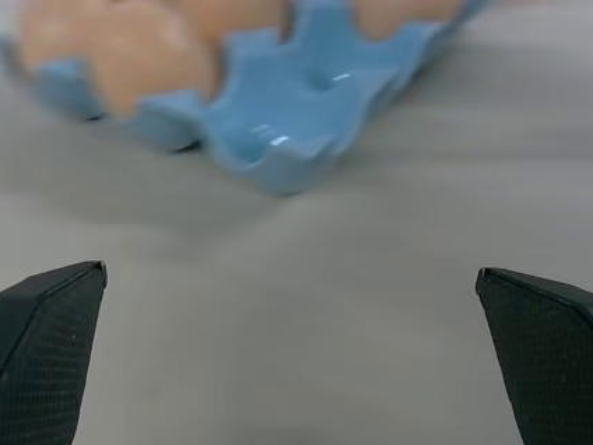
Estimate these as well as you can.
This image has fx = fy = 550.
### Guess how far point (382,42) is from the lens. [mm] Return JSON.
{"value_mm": 230}

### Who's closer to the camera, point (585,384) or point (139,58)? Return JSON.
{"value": "point (585,384)"}

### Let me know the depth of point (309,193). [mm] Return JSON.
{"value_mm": 199}

